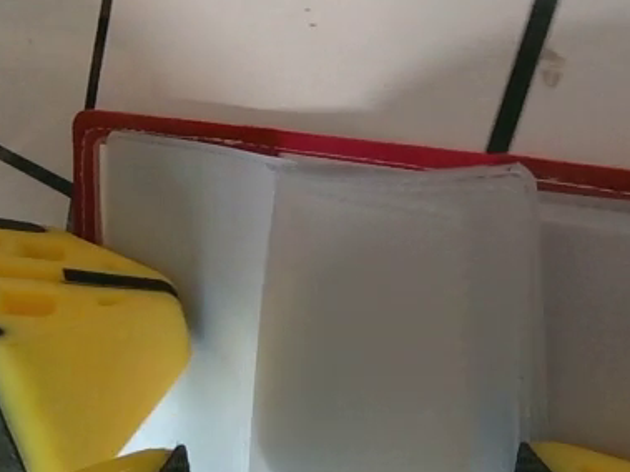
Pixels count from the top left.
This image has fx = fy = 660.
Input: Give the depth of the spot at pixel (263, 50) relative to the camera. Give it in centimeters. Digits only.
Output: 12.9
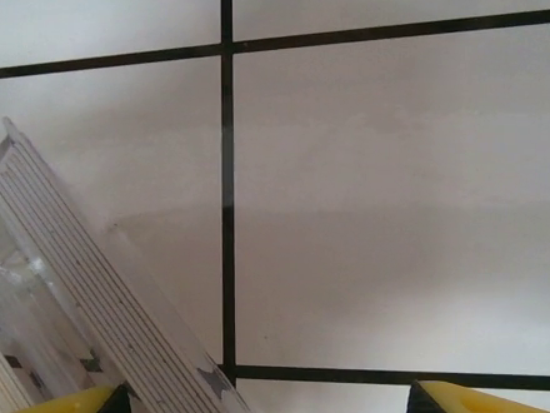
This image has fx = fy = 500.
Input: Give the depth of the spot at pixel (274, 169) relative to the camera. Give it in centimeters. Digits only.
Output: 15.1
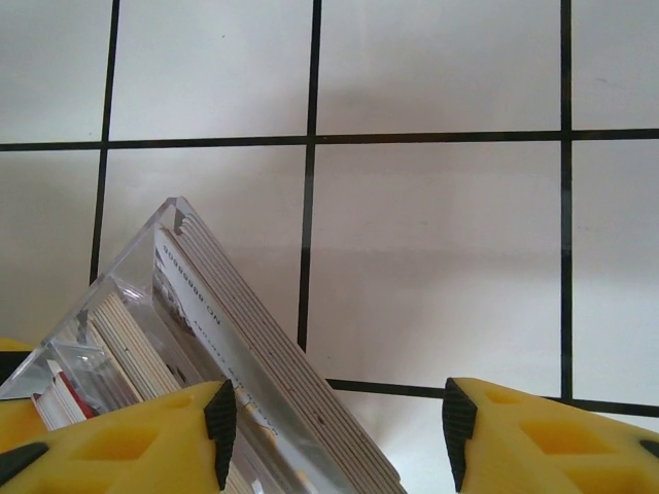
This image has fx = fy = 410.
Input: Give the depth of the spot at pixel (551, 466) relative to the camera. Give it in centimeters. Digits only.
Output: 5.6
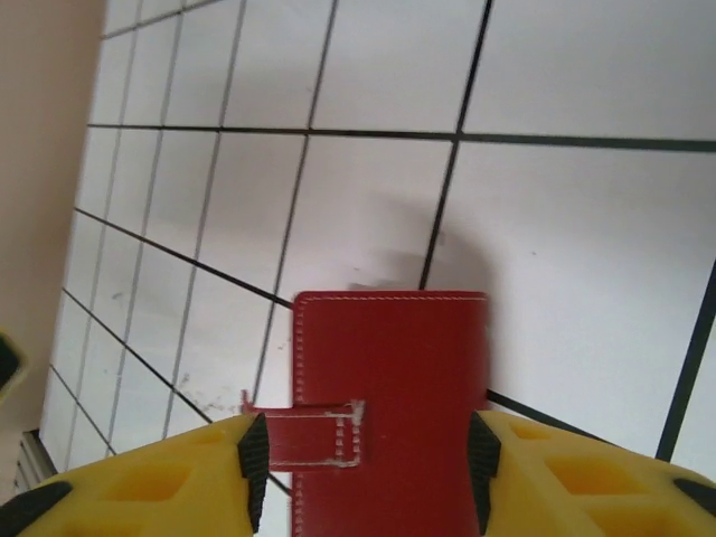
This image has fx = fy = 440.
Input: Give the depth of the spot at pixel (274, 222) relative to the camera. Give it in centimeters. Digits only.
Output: 27.1
